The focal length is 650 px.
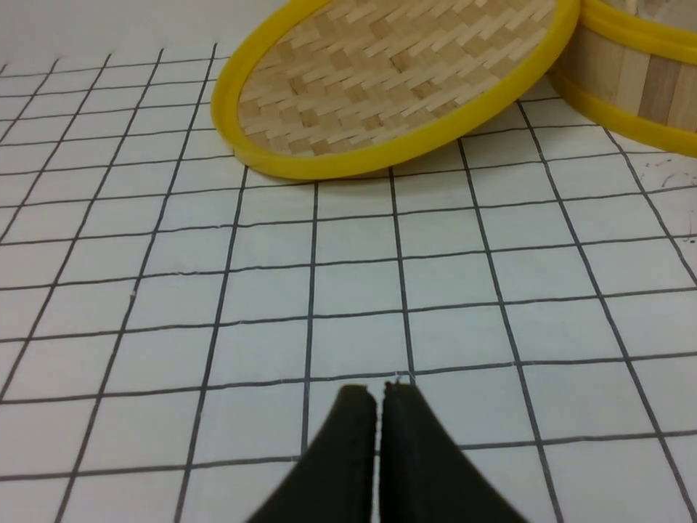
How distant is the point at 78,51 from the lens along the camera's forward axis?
1.892ft

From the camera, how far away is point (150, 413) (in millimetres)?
281

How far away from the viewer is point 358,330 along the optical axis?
307 millimetres

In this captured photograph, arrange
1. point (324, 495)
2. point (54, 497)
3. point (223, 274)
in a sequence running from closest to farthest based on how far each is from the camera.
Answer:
point (324, 495), point (54, 497), point (223, 274)

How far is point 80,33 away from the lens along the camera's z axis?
0.568 meters

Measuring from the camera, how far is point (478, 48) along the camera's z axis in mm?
415

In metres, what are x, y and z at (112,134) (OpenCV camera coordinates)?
(-0.165, -0.090, 0.468)

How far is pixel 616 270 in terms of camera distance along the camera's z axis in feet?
1.062

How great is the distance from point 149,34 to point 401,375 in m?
0.421

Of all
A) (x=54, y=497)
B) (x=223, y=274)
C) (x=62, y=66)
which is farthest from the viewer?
(x=62, y=66)

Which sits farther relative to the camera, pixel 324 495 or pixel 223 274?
pixel 223 274

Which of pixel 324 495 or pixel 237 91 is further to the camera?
pixel 237 91

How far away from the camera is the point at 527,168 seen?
39.6 centimetres

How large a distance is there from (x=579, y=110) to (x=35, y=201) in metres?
0.352

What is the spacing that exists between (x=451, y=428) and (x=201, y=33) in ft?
1.433

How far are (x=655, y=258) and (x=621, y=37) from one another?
0.139 m

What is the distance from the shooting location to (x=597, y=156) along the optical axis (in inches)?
15.75

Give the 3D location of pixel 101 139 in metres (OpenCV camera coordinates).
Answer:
(-0.171, -0.084, 0.462)

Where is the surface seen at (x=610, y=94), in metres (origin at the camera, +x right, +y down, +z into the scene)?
(0.162, -0.103, 0.405)

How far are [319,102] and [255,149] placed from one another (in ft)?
0.208

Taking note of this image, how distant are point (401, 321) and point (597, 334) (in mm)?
88

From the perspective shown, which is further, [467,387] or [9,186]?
[9,186]

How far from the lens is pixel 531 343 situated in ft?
0.959
